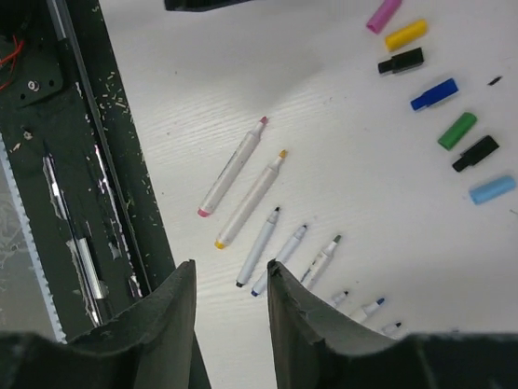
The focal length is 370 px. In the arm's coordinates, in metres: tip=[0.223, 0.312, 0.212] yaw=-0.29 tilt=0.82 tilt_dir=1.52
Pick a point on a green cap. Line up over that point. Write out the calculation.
Green cap: at (463, 125)
Spot straight below the gripper: (286, 223)
Gap right in the picture ≈ 0.142 m
Gap up in the picture ≈ 0.083 m
Picture right, in the arm's axes = (cos(yaw), sin(yaw)) = (cos(-0.29), sin(-0.29)) = (0.958, -0.286)
Picture up, in the arm's axes = (-sin(yaw), cos(yaw)) = (0.286, 0.958)
Move = gap right * picture right + gap up * picture up = 0.142 * (0.958, -0.286) + 0.083 * (0.286, 0.958) = (0.160, 0.039) m
Target = tip + move = (0.223, 0.312) + (0.160, 0.039) = (0.383, 0.351) m
Length of the move = sqrt(0.160^2 + 0.039^2) = 0.165 m
Lined up already (within 0.02 m)? 0.165 >= 0.02, so no
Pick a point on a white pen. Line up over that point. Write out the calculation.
White pen: at (239, 158)
Spot straight below the gripper: (286, 223)
Gap right in the picture ≈ -0.044 m
Gap up in the picture ≈ 0.061 m
Picture right, in the arm's axes = (cos(yaw), sin(yaw)) = (cos(-0.29), sin(-0.29)) = (0.958, -0.286)
Picture up, in the arm's axes = (-sin(yaw), cos(yaw)) = (0.286, 0.958)
Move = gap right * picture right + gap up * picture up = -0.044 * (0.958, -0.286) + 0.061 * (0.286, 0.958) = (-0.025, 0.071) m
Target = tip + move = (0.223, 0.312) + (-0.025, 0.071) = (0.198, 0.383) m
Length of the move = sqrt((-0.025)^2 + 0.071^2) = 0.075 m
Lined up already (within 0.02 m)? 0.075 >= 0.02, so no
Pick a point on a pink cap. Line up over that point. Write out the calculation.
Pink cap: at (382, 16)
Spot straight below the gripper: (286, 223)
Gap right in the picture ≈ 0.078 m
Gap up in the picture ≈ 0.173 m
Picture right, in the arm's axes = (cos(yaw), sin(yaw)) = (cos(-0.29), sin(-0.29)) = (0.958, -0.286)
Picture up, in the arm's axes = (-sin(yaw), cos(yaw)) = (0.286, 0.958)
Move = gap right * picture right + gap up * picture up = 0.078 * (0.958, -0.286) + 0.173 * (0.286, 0.958) = (0.124, 0.143) m
Target = tip + move = (0.223, 0.312) + (0.124, 0.143) = (0.347, 0.455) m
Length of the move = sqrt(0.124^2 + 0.143^2) = 0.189 m
Lined up already (within 0.02 m)? 0.189 >= 0.02, so no
